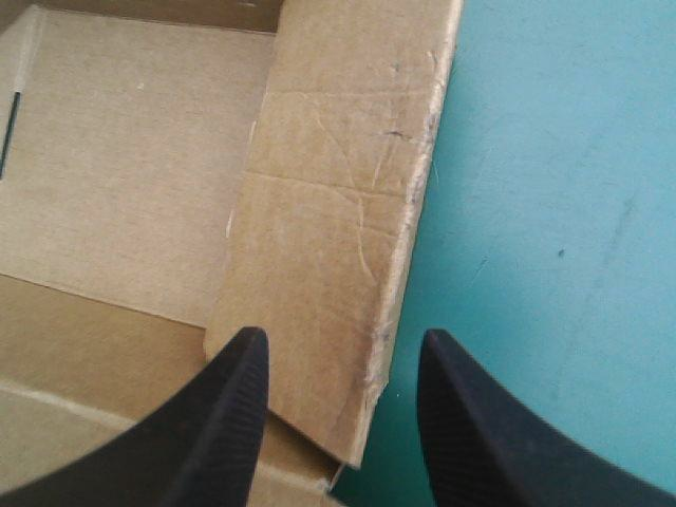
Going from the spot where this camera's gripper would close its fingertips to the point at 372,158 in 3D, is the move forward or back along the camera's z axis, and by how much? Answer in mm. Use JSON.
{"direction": "forward", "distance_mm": 69}

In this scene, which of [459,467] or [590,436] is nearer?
[459,467]

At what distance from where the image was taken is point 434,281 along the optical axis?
0.282 meters

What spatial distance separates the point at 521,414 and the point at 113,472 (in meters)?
0.060

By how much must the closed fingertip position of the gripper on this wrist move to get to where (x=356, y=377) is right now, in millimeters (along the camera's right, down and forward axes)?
(5, 19, 56)

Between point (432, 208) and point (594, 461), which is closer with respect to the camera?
point (594, 461)

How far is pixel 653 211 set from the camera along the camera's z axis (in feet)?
0.850

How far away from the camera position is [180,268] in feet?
1.020

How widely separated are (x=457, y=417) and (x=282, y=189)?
14.9cm

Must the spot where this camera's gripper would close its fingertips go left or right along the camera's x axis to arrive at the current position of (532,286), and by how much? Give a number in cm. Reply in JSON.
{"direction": "right", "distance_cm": 10.0}

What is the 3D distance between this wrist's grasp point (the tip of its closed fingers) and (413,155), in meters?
0.085

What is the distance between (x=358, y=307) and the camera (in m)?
0.183

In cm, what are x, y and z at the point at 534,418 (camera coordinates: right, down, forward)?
(3.1, 3.0, 8.3)

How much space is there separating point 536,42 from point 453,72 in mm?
44

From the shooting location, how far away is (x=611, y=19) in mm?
272

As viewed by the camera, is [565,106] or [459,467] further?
[565,106]

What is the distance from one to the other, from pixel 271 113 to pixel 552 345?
18.0 cm

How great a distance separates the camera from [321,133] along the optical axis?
0.694 feet

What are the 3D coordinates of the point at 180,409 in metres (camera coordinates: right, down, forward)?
(-0.025, 0.029, 0.083)

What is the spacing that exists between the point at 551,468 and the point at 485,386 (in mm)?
24

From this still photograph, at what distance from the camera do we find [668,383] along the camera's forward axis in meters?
0.252

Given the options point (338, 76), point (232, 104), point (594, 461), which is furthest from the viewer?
point (232, 104)

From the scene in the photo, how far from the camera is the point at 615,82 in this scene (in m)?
0.269

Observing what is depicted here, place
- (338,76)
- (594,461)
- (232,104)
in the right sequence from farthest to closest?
(232,104) > (338,76) > (594,461)

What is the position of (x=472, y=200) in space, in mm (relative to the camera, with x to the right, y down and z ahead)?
(73, -16, 281)

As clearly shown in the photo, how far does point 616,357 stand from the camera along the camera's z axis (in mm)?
258

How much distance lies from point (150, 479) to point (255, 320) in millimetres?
159
